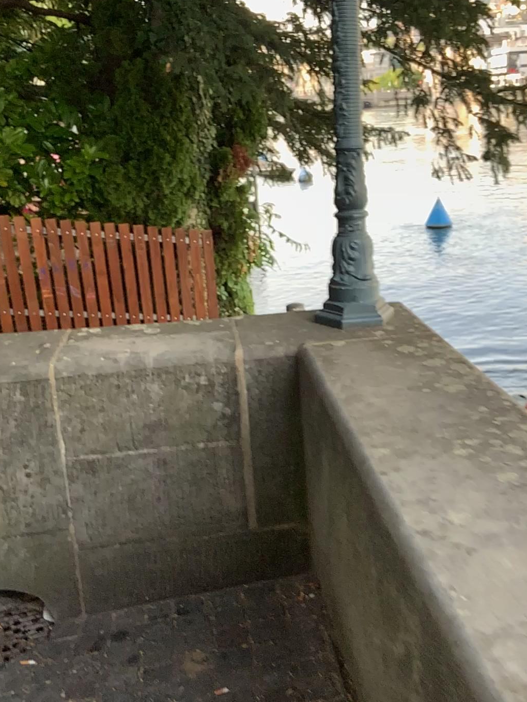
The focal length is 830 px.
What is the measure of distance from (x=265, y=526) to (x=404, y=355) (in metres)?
0.77

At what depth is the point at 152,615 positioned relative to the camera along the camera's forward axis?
2.60m

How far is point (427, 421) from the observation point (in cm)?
185

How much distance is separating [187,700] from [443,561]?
116cm

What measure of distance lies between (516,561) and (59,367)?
62.1 inches

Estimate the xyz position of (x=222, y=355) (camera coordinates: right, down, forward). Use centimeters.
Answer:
(-12, 1, 251)

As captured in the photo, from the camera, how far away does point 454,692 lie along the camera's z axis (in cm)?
112

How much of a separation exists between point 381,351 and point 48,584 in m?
1.29

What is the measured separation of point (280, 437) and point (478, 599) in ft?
4.61

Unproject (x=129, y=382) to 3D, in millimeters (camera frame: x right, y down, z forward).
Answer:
(-400, 96, 2495)

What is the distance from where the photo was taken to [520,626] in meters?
1.14

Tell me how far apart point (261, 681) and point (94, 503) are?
0.75 meters

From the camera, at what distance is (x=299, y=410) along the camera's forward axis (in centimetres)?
249

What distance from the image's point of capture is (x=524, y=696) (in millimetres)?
1011

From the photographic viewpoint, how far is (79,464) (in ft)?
8.36

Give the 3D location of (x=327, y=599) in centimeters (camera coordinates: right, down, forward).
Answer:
(18, 70, 233)

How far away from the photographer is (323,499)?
7.23 ft

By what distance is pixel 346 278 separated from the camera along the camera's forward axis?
8.68 ft
